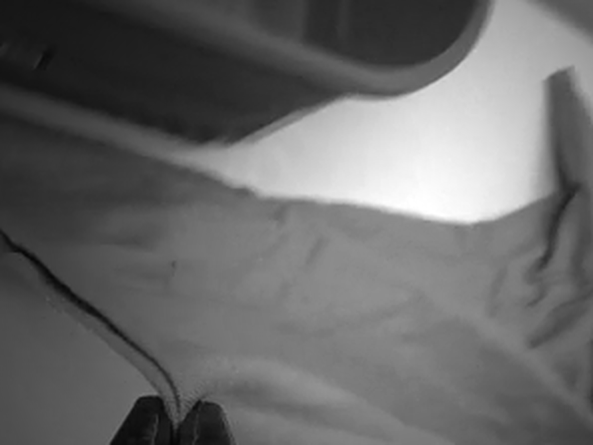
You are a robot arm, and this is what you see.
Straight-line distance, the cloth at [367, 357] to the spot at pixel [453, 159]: 6.6 inches.
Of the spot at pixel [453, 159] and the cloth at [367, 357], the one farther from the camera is the spot at pixel [453, 159].
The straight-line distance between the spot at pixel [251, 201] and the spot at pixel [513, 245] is 8.6 inches.
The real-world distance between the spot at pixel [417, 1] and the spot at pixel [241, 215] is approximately 5.8 inches.
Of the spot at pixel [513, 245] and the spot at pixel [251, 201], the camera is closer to the spot at pixel [251, 201].
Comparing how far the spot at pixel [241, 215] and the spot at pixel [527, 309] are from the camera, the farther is the spot at pixel [527, 309].
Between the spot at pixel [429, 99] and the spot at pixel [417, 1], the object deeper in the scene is the spot at pixel [429, 99].
